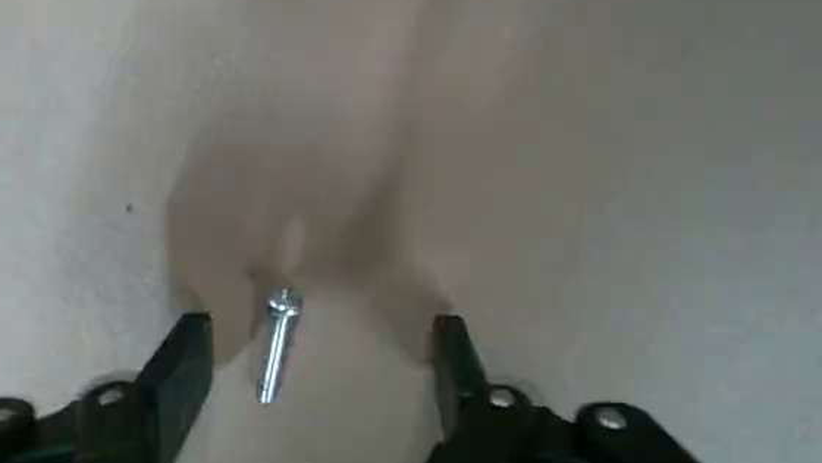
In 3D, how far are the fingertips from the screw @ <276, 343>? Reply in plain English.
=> The screw @ <276, 343> lies roughly 13 mm from the fingertips.
